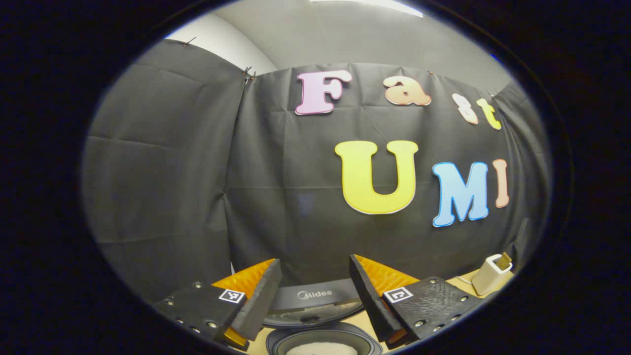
the spot at pixel x=205, y=176 depth (from camera)	60.5cm.
the spot at pixel x=317, y=68 distance from lens	81.1cm.
the spot at pixel x=315, y=263 depth	60.0cm.
